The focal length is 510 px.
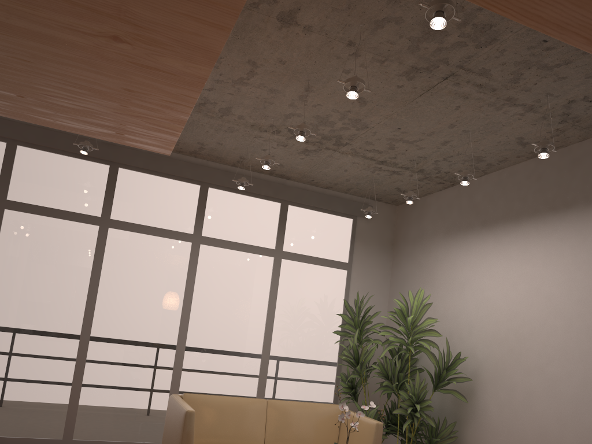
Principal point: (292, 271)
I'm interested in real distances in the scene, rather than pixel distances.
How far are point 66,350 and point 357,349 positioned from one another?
310cm

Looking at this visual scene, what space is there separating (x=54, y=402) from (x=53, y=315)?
888 millimetres

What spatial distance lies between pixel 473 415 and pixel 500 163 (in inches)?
98.8

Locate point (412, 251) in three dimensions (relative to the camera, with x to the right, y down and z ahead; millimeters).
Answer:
(1528, -259, 6485)

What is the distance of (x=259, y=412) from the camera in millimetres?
4799

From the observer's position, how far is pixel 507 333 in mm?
4797

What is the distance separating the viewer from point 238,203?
617 centimetres

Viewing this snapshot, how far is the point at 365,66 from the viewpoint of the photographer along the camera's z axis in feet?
11.8

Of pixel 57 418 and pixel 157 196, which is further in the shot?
pixel 157 196

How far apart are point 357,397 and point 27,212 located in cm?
410

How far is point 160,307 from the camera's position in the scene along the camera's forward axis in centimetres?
574

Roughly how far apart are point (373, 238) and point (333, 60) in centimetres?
349

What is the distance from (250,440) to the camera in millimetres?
4696

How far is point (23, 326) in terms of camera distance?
5.23 metres

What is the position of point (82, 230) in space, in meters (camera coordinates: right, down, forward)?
(-2.26, -0.44, 5.50)

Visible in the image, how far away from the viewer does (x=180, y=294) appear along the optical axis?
5.83 meters

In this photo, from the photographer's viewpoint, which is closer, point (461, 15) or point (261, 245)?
point (461, 15)

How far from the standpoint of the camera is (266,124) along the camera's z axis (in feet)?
15.8

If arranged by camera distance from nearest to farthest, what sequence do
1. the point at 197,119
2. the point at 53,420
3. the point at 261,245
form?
the point at 197,119 → the point at 53,420 → the point at 261,245

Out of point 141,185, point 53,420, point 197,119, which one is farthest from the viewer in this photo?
point 141,185

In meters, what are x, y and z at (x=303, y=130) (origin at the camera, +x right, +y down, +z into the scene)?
(0.08, -1.05, 3.82)

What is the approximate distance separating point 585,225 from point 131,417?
4794 millimetres

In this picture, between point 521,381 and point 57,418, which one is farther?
point 57,418
